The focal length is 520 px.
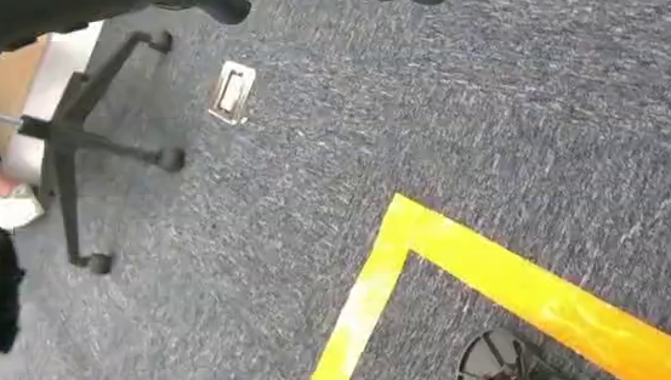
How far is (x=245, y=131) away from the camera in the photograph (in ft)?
2.576

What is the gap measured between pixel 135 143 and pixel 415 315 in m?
0.655

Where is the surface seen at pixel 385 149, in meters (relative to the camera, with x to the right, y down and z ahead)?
(0.059, -0.048, 0.623)

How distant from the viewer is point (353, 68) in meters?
0.665

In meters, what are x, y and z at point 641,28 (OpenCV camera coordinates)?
(0.277, -0.146, 0.466)

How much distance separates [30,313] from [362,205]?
3.030 feet

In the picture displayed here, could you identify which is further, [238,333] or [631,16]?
[238,333]

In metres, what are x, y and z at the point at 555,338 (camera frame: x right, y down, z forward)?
(0.199, 0.134, 0.483)

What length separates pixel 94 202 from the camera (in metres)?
1.041

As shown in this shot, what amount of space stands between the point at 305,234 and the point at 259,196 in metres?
0.106

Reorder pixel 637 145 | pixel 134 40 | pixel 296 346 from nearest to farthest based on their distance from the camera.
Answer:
pixel 637 145
pixel 296 346
pixel 134 40

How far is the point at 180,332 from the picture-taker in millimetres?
826

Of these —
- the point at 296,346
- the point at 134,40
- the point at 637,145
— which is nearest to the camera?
the point at 637,145

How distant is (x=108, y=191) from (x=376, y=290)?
0.651 meters

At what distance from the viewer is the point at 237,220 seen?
0.772 m

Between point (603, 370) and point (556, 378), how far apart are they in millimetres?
41

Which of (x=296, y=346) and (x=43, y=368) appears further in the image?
(x=43, y=368)

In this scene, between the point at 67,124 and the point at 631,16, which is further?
the point at 67,124

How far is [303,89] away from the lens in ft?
2.355

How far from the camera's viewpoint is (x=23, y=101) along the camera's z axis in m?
1.152

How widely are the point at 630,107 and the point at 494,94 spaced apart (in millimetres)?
129

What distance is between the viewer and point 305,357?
663mm

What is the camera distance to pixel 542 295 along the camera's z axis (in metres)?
0.494
